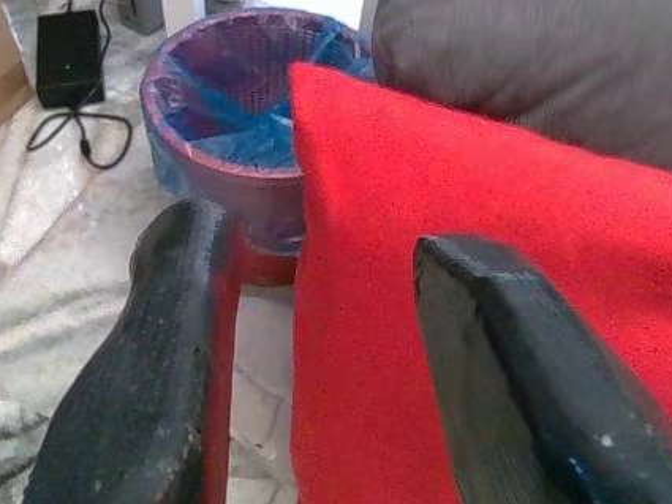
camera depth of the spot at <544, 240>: 23.7 centimeters
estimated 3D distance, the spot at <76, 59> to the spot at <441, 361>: 100.7 centimeters
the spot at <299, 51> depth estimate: 74.2 centimeters
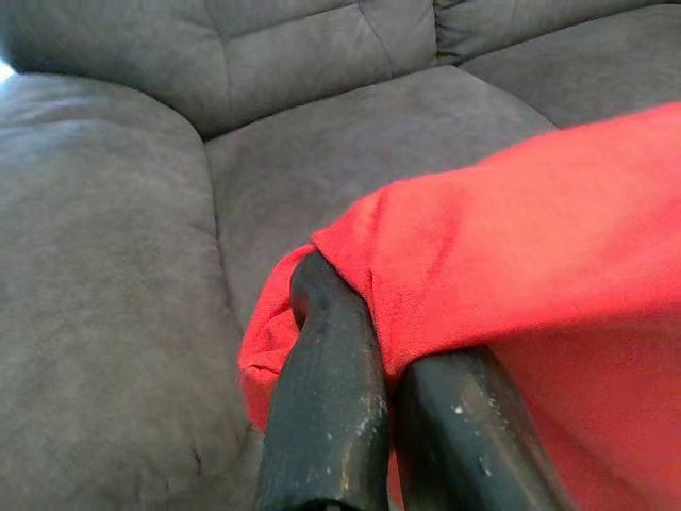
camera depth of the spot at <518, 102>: 63.0 centimeters
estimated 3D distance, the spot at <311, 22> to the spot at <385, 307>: 69.5 centimeters
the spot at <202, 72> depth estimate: 63.0 centimeters
